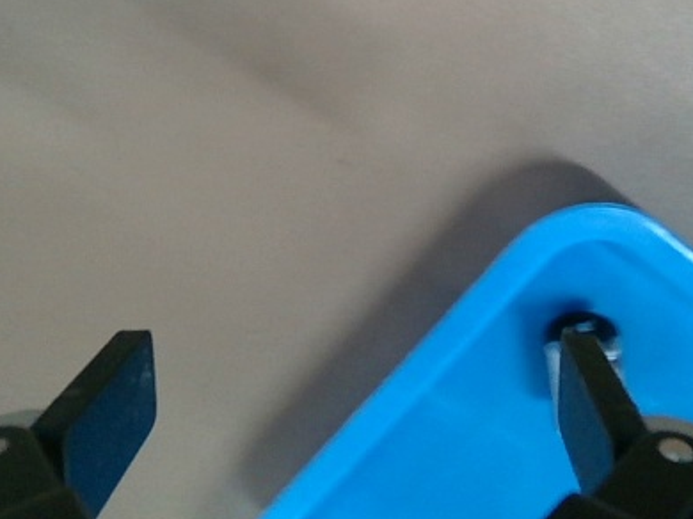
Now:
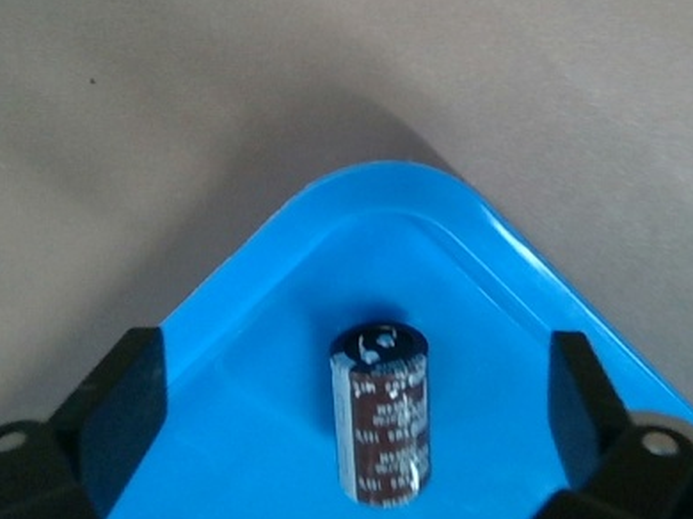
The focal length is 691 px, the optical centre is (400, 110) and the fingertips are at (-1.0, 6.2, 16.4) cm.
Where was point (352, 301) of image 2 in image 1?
[554, 300]
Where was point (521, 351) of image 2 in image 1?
[690, 323]
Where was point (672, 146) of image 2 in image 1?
out of view
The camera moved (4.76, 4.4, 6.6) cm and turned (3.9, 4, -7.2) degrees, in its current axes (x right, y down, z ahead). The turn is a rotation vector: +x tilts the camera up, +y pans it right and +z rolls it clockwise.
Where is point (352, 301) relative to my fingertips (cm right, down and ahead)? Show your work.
Same point in image 1: (554, 300)
Lens distortion: small
Corrected for the turn = (554, 300) rotated by (-3.9, -4, 7.2) degrees = (479, 364)
Shift in x = 479 - 352 = 127 px
Pixels from centre = 479 - 400 = 79 px
Depth = (focal length · move right - pixels from centre · move ahead) / shift = (691 · 4.76 - 79 · 6.6) / 127 = (3289.16 - 521.4) / 127 = 2767.76 / 127 = 21.8 cm
Right of the camera = (x - centre x) · depth / focal length = (352 - 400) · 21.8 / 691 = -1.5 cm
Down from the camera = (y - centre y) · depth / focal length = (301 - 110) · 21.8 / 691 = 6.0 cm
Offset = (right, down, depth) - fingertips = (-1.5, 6.0, 21.8) - (-1.0, 6.2, 16.4) = (-0.5, -0.2, 5.4) cm
Would the fingertips close on that exact spot? no
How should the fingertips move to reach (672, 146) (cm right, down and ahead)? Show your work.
Same point in image 1: out of view, so can't triangulate
Estimated depth ≈ 21.6 cm
Right of the camera = (x - centre x) · depth / focal length = (672 - 400) · 21.6 / 691 = 8.5 cm
Down from the camera = (y - centre y) · depth / focal length = (146 - 110) · 21.6 / 691 = 1.1 cm
Offset = (right, down, depth) - fingertips = (8.5, 1.1, 21.6) - (-1.0, 6.2, 16.4) = (9.5, -5.1, 5.2) cm
Would the fingertips close on that exact spot? no
